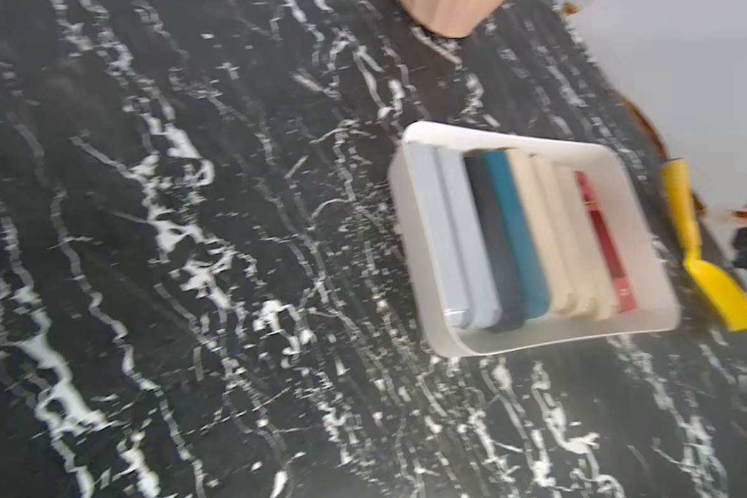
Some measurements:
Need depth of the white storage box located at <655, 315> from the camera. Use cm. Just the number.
40.0

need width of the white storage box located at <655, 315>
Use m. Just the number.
0.182

